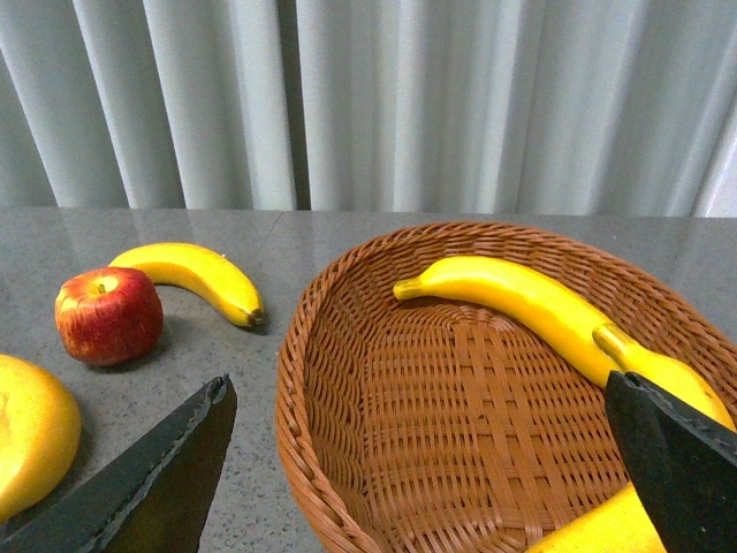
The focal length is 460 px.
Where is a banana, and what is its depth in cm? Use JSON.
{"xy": [192, 267], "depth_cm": 41.4}
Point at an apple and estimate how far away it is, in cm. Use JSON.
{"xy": [108, 311], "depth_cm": 31.8}
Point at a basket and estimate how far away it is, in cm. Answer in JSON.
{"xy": [435, 431], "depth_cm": 28.0}
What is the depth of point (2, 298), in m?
0.44
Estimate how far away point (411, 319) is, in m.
0.38
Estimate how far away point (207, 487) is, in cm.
8.6
